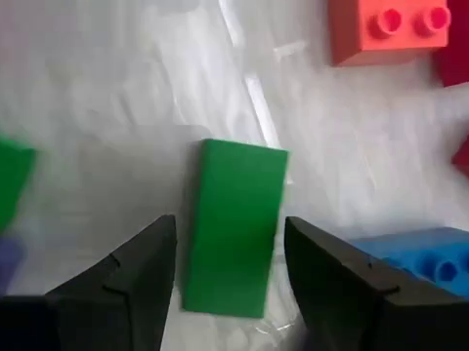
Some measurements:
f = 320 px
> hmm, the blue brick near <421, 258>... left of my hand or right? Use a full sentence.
Relative to my fingers, the blue brick near <421, 258> is on my right.
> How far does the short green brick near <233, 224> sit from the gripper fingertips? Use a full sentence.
The short green brick near <233, 224> is located 0.5 cm from the end effector's fingertips.
